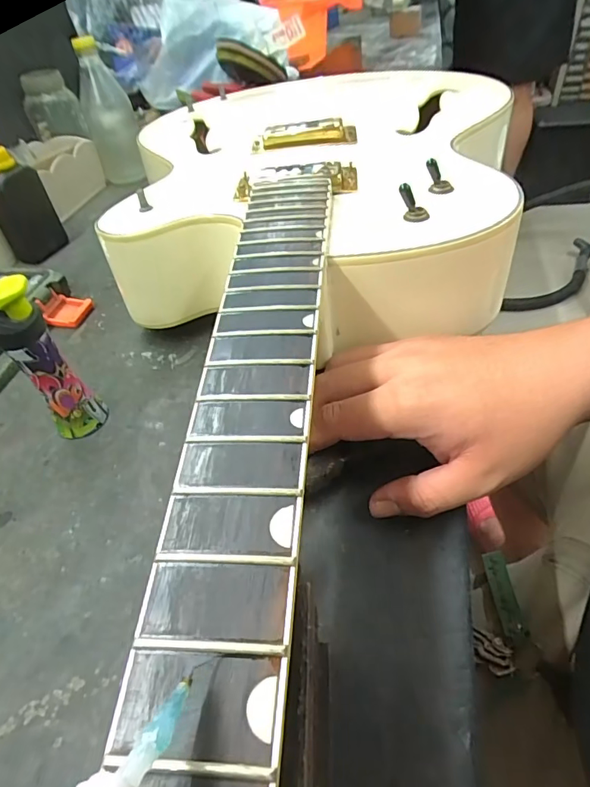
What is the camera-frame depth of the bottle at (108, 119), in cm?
65.8
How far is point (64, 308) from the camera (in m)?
0.436
